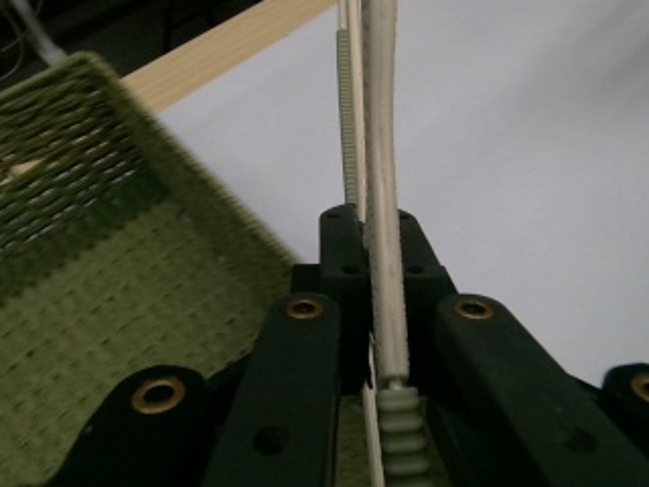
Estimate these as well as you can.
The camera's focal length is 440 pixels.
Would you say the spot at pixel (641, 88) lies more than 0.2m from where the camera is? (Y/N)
Y.
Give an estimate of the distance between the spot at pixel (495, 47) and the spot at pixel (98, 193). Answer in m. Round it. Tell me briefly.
Roughly 0.42m.
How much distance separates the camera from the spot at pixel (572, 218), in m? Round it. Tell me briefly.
0.35m, roughly.
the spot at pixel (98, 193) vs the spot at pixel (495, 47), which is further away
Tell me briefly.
The spot at pixel (495, 47), I'd say.
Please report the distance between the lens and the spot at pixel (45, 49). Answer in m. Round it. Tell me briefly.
Depth: 1.41m.
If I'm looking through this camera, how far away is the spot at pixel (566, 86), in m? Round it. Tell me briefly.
Maybe 0.43m.
